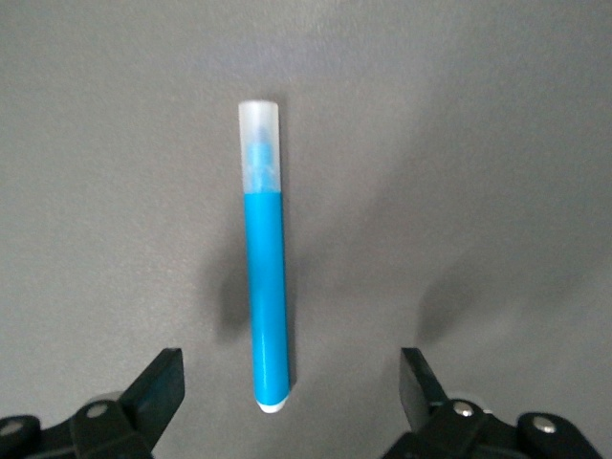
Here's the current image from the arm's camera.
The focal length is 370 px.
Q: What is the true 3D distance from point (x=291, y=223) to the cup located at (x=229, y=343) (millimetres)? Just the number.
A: cup not found
